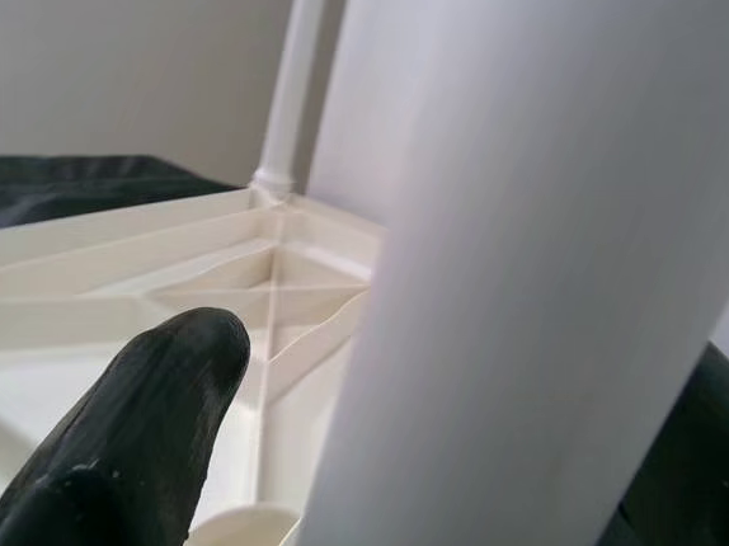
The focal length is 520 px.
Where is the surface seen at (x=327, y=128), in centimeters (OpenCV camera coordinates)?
(-4.8, -18.4, 65.1)

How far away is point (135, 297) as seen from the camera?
0.319m

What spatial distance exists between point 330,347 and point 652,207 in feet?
1.082

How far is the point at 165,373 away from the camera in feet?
0.232

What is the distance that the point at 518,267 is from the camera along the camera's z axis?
7.0cm

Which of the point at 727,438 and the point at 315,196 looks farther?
the point at 315,196

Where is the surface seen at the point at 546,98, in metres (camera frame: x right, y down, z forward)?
(0.023, -0.022, 0.064)

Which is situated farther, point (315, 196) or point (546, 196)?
point (315, 196)

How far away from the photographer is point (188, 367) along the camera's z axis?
7.5cm

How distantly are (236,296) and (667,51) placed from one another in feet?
1.088

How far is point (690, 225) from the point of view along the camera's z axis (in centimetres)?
6.4

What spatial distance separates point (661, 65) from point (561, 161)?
0.048 feet

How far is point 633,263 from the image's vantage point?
0.066 m

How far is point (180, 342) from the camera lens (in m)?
0.078

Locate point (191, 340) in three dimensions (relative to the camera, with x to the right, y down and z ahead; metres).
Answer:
(-0.027, 0.011, 0.080)

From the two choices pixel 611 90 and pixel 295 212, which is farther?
pixel 295 212

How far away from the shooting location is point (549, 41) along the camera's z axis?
6.3 cm

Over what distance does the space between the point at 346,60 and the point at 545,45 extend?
60.6 centimetres

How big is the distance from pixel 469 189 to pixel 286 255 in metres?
0.468

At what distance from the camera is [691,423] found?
70 mm

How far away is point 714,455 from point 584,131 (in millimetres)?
44
